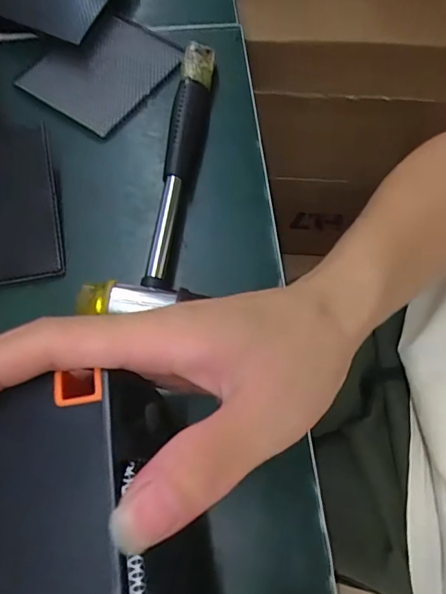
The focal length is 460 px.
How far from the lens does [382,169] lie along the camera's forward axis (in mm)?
652

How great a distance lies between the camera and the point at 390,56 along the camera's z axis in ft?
2.702

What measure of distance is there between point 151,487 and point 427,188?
0.265 metres

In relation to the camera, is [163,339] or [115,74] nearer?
[163,339]

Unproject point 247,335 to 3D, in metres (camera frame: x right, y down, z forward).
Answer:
(0.009, 0.014, 0.172)

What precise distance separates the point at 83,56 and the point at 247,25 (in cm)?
52.9

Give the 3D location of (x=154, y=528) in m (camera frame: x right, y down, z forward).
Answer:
(-0.020, 0.067, 0.134)

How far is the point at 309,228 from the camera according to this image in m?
0.814

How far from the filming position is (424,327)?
0.379m

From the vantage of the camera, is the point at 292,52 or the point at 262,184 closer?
the point at 262,184

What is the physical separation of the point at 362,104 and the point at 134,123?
1.073 feet

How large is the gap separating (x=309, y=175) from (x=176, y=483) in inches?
23.74

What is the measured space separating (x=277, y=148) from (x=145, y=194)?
348 mm

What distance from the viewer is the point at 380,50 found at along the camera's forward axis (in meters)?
0.815

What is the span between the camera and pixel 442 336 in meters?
0.368

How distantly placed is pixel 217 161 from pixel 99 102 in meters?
0.108

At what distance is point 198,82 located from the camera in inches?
14.18

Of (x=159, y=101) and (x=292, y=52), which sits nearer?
(x=159, y=101)

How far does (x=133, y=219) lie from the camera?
0.332 meters

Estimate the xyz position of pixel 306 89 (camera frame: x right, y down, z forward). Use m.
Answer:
(0.162, -0.404, 0.906)

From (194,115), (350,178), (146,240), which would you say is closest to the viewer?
(146,240)

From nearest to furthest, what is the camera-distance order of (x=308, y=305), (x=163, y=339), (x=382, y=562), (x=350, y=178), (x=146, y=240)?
(x=163, y=339) < (x=308, y=305) < (x=146, y=240) < (x=382, y=562) < (x=350, y=178)

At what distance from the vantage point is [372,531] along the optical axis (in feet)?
1.301
